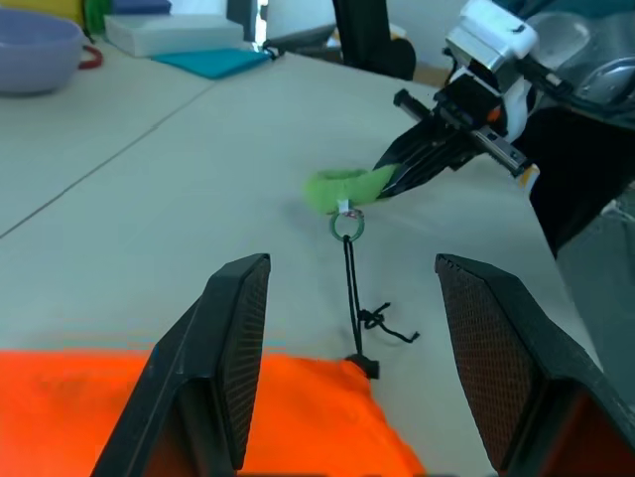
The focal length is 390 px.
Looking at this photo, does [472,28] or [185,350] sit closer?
[185,350]

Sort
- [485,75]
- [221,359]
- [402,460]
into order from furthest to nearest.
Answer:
[485,75]
[402,460]
[221,359]

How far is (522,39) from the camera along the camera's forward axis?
0.22 metres

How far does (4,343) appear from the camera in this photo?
0.652ft

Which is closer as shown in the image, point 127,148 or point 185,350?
point 185,350

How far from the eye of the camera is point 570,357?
6.2 cm

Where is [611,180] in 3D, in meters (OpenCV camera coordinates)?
(0.630, -0.128, 0.827)

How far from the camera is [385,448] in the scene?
17.9cm

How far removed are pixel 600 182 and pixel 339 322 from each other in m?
0.86

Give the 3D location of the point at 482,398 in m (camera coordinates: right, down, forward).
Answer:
(0.033, 0.032, 0.077)

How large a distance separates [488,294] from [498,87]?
21.8cm

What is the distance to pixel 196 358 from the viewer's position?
2.47 inches

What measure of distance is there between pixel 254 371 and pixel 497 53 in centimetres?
23.2

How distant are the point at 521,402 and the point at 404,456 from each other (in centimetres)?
13.8

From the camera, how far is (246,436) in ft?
0.25

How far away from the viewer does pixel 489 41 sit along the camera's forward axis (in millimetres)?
228

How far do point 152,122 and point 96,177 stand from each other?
0.391 ft

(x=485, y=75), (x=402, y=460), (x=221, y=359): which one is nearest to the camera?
(x=221, y=359)

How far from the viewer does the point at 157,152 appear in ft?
1.21

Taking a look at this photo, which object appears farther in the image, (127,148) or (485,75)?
(127,148)

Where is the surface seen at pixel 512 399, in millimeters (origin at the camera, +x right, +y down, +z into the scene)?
(33, 27, 66)

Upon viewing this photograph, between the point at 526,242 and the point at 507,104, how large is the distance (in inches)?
6.13

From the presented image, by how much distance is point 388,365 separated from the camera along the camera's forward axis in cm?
22.6
